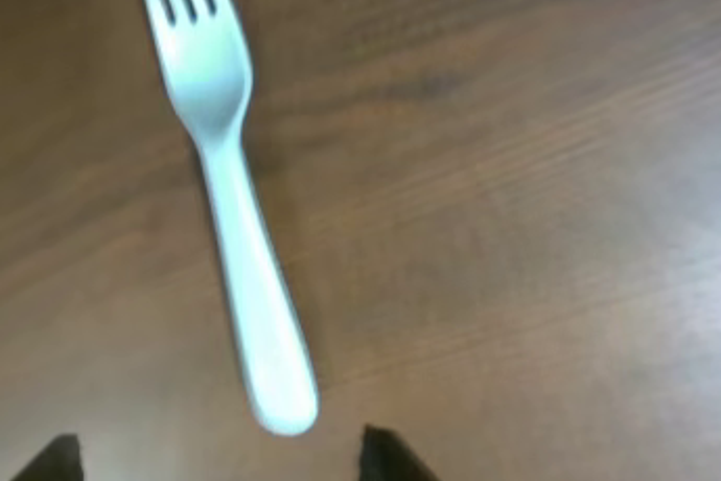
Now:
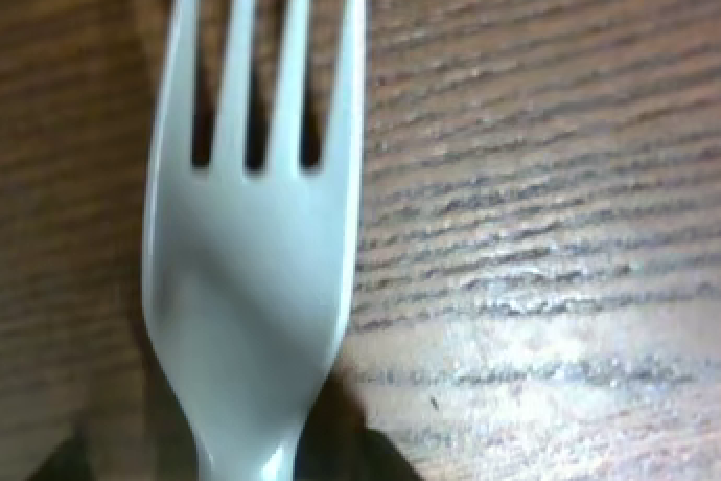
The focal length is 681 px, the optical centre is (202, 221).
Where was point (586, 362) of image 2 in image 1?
[392, 86]
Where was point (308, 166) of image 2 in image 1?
[212, 12]
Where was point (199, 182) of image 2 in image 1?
[177, 32]
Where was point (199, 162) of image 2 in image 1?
[172, 22]
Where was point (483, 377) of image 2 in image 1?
[337, 103]
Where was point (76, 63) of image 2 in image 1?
out of view
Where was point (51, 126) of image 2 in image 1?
[117, 23]
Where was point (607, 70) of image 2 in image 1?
out of view
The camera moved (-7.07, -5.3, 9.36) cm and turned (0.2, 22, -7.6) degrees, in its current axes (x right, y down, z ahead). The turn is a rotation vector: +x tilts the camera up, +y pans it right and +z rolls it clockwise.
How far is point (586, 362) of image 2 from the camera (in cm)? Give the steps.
Match in image 1: (392, 86)
Lens distortion: small
Without the rotation = (392, 86) rotated by (-0.2, -22, 7.6) degrees = (142, 101)
Disparity in x = 142 − 586 = -444 px
Pixels from centre = 142 − 202 = -60 px
Depth = (focal length × move right − pixels from centre × move ahead) ÷ disparity = (681 × (-7.07) − (-60) × 9.36) ÷ (-444) = (-4814.67 − (-561.6)) ÷ (-444) = -4253.07 ÷ (-444) = 9.6 cm
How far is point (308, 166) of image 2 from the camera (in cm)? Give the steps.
Match in image 1: (212, 12)
Lens distortion: small
Without the rotation = (212, 12) rotated by (-0.2, -22, 7.6) degrees = (-30, -13)
Disparity in x = -30 − 308 = -338 px
Pixels from centre = -30 − 202 = -232 px
Depth = (focal length × move right − pixels from centre × move ahead) ÷ disparity = (681 × (-7.07) − (-232) × 9.36) ÷ (-338) = (-4814.67 − (-2171.52)) ÷ (-338) = -2643.15 ÷ (-338) = 7.8 cm
